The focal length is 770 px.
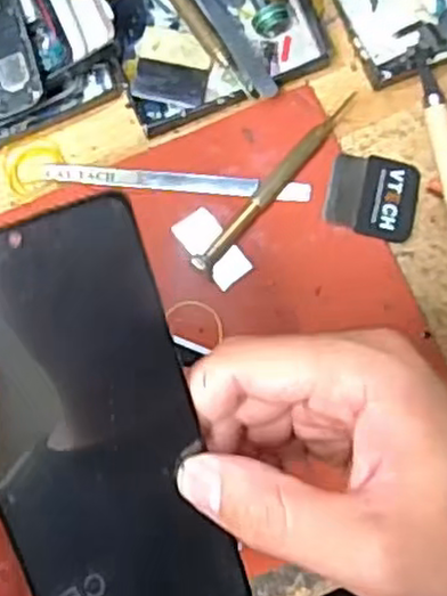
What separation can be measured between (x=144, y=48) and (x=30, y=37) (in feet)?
0.186

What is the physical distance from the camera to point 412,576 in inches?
8.78

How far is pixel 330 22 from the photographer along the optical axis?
39.1 centimetres

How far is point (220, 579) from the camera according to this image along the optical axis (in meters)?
0.271

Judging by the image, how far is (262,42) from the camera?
1.277 ft

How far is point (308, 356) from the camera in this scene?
23.9 cm

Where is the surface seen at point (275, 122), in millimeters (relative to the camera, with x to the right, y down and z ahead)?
(24, -86, 384)

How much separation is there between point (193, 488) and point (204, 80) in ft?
0.721

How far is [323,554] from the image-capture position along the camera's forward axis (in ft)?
0.739

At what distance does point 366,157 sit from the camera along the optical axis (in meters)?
0.383

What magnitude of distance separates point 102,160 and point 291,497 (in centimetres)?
21.5

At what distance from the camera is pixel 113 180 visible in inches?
14.88

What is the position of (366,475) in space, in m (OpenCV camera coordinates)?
(0.042, 0.053, 0.241)

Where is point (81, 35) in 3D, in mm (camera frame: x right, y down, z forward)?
(-71, -130, 375)

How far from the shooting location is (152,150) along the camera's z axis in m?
0.383

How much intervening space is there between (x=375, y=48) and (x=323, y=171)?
0.068 meters
